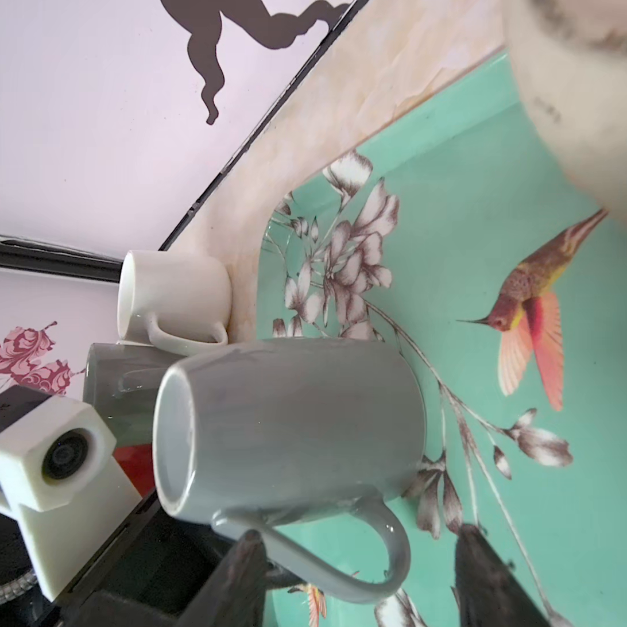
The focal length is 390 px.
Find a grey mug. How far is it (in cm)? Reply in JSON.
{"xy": [290, 424], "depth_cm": 15.3}
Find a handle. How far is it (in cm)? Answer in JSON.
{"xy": [302, 561], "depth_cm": 14.3}
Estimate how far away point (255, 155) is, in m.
0.38
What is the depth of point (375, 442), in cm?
17.2
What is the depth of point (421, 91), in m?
0.22
